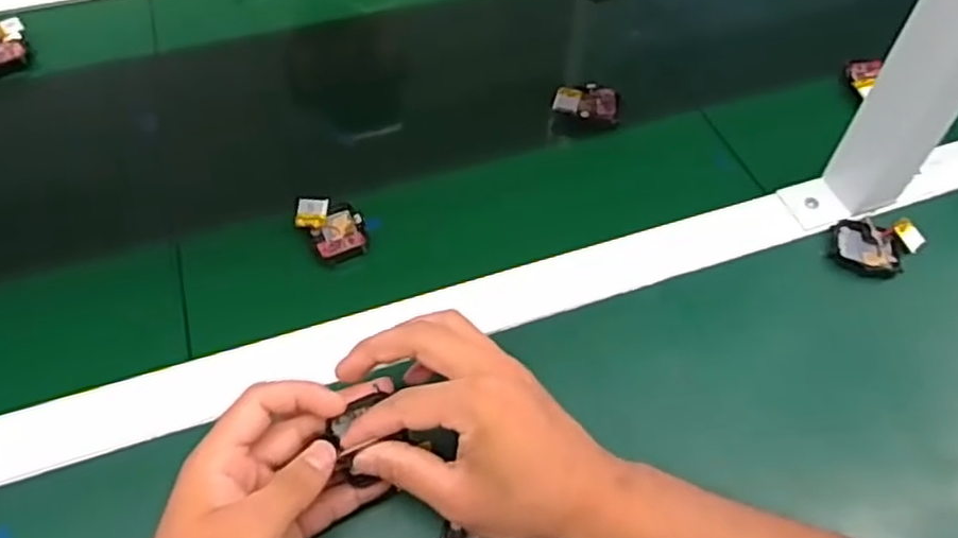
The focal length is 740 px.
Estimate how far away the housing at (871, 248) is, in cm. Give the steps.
Edge pixels: (829, 242), (926, 244)
Physical size ~ 6.8 cm
Size in the image = sqrt((926 - 829)**2 + (244 - 242)**2) = 97 px
Distance from the camera = focal length * physical size / size in the image = 740 * 6.8 / 97 = 51.9 cm
